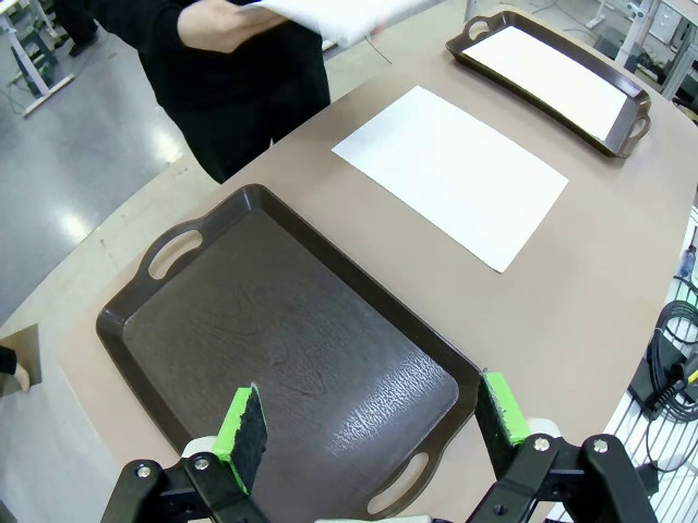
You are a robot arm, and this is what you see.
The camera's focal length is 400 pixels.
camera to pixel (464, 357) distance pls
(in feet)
Relative to the camera, pixel (464, 357) sits at a depth of 1.3 ft.
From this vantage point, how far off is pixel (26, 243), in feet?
As far as I can tell, pixel (26, 243) is 5.3 ft from the camera.
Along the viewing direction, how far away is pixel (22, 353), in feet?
The distance from the camera to pixel (22, 353) comes out to 4.4 ft.
